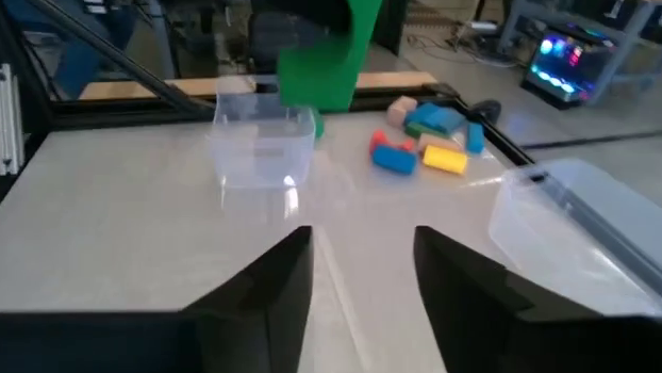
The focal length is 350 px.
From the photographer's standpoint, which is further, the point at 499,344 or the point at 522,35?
the point at 522,35

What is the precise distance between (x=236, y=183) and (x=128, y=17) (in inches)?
69.49

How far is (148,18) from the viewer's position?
67.86 inches

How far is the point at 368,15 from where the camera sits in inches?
5.15

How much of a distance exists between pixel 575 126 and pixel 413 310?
2.845 meters

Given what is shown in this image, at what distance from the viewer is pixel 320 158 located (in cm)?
54.4

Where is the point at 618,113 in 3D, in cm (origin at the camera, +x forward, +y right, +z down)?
(277.9, 232.7, -59.0)

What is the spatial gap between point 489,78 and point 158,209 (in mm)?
3339

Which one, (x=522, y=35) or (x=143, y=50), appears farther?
(x=522, y=35)

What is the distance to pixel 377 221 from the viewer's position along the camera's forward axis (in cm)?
44.2

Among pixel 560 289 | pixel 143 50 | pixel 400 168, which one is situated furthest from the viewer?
pixel 143 50

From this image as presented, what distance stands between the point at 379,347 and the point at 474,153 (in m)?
0.391

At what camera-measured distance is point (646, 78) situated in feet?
9.551

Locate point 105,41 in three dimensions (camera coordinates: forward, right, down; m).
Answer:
(0.507, -0.331, -0.214)

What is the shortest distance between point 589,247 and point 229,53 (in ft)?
8.651

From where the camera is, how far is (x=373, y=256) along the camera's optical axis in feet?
1.303

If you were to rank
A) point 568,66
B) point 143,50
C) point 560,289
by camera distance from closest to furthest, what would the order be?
point 560,289, point 143,50, point 568,66

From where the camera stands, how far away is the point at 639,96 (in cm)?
305.3

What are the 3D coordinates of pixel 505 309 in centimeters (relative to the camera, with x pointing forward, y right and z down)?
(6.1, 3.1, 2.2)

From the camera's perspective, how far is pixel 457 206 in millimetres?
477

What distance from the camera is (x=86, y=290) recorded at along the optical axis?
1.101 ft

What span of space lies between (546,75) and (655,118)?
869mm

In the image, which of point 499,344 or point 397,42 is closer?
point 499,344
